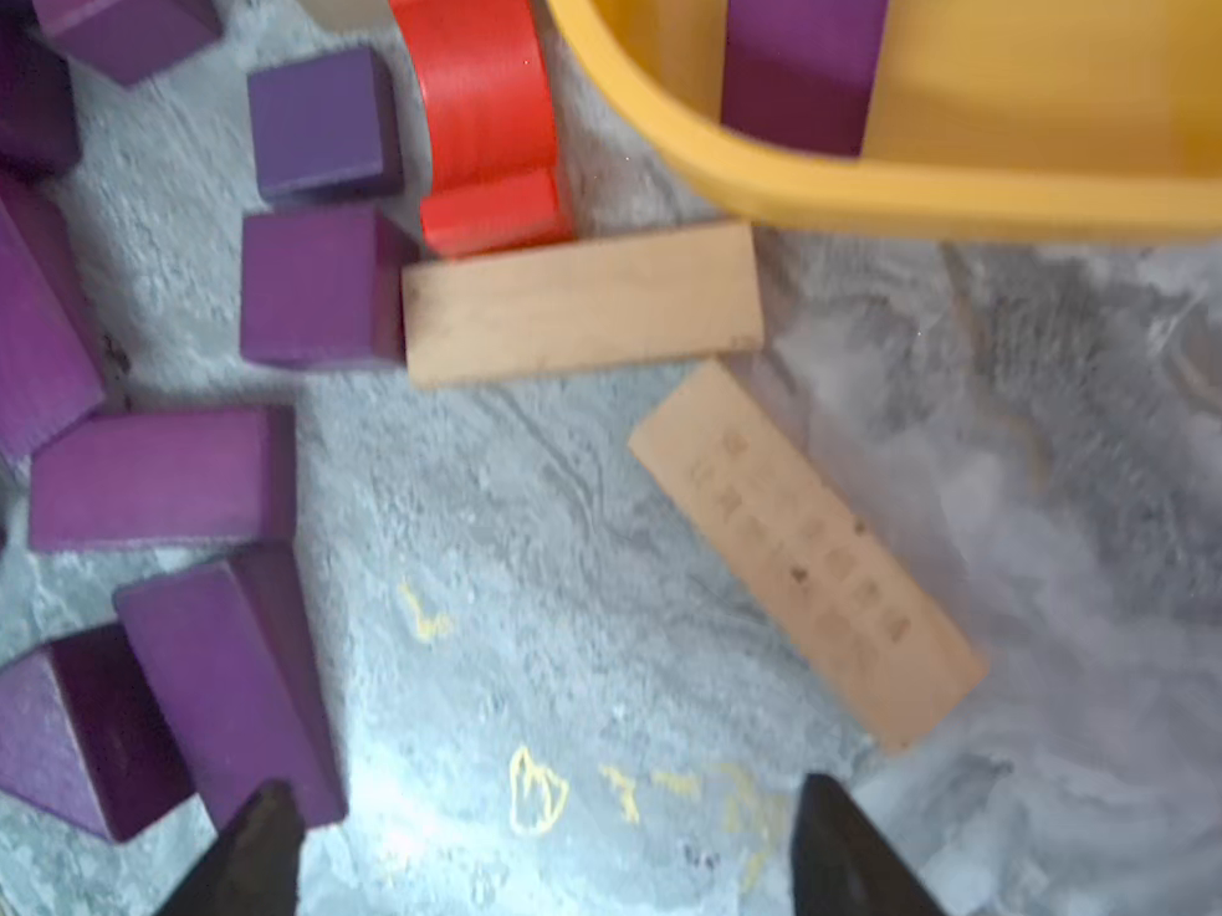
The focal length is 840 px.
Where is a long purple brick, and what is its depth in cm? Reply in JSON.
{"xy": [147, 476], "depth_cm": 18.8}
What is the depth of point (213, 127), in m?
0.212
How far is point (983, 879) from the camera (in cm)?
16.5
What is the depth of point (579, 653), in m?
0.182
